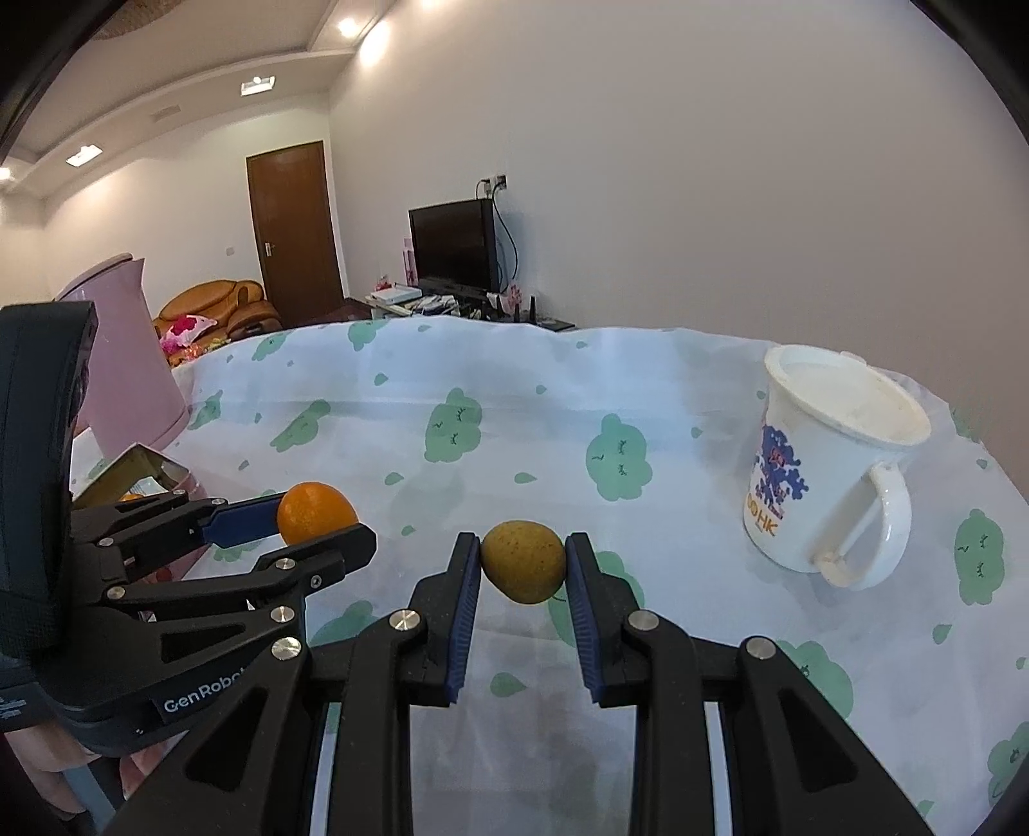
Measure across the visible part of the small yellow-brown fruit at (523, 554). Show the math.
Physical span ~ 2.5 cm
Opposite edges: (523, 520), (523, 604)
Apparent span = 604 - 520 = 84 px
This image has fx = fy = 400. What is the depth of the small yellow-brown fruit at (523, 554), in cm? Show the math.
Distance = focal length * physical span / apparent span = 400 * 2.5 / 84 = 11.9 cm
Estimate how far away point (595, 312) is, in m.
1.42
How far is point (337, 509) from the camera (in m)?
0.15
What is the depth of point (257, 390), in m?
0.35
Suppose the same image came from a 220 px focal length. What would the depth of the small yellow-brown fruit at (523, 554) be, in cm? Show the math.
Distance = focal length * physical span / apparent span = 220 * 2.5 / 84 = 6.5 cm
